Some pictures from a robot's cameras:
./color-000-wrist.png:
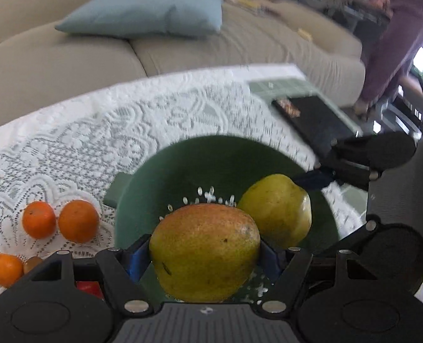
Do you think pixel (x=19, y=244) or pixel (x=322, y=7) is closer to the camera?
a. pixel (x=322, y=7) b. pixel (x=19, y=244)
b
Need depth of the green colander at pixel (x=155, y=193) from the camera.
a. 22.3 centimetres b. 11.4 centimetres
a
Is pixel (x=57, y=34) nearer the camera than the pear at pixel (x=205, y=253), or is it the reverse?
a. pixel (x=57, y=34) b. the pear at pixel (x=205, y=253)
b
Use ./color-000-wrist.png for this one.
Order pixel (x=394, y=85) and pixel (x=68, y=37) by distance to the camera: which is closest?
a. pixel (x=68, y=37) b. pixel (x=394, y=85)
a
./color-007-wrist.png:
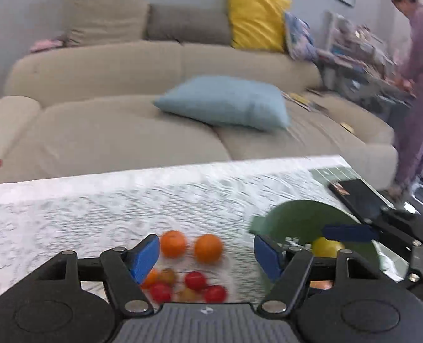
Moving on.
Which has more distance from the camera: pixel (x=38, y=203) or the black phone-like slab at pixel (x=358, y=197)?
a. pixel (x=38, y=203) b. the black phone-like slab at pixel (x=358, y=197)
b
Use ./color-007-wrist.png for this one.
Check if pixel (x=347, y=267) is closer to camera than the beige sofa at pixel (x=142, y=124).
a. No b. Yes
b
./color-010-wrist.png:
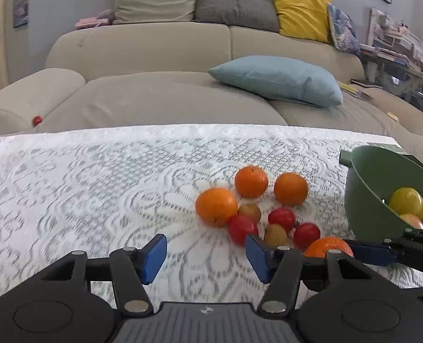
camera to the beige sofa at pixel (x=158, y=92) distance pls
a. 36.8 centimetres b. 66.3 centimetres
b
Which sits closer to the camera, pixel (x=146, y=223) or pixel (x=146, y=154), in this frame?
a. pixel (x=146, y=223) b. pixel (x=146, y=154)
a
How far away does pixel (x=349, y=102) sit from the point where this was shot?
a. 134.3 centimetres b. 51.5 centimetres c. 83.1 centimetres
c
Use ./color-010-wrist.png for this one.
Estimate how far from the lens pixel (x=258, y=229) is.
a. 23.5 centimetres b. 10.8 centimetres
a
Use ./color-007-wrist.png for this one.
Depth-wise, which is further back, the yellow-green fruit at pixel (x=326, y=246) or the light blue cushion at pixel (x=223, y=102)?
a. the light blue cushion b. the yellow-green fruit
a
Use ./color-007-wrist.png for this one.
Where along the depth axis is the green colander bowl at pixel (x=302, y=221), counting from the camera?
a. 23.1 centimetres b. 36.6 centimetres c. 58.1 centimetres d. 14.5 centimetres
b
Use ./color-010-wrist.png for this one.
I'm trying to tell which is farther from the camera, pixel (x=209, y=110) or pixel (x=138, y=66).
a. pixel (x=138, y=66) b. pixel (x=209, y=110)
a
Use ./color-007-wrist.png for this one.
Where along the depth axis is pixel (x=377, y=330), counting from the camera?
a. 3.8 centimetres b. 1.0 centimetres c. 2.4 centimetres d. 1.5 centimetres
a
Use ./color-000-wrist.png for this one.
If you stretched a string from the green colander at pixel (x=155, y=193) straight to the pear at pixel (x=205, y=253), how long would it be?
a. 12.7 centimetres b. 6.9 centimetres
a
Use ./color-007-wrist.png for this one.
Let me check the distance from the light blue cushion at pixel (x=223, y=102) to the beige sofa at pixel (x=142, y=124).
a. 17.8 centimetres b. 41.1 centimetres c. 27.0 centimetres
c
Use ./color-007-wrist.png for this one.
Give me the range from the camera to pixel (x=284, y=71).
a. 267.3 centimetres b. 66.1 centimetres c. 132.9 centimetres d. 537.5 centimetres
c
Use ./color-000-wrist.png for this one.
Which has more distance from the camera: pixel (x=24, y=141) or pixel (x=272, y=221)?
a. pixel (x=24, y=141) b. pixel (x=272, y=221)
a
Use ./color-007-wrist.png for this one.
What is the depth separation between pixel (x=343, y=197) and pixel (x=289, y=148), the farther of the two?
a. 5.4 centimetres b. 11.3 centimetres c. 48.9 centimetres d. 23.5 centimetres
d
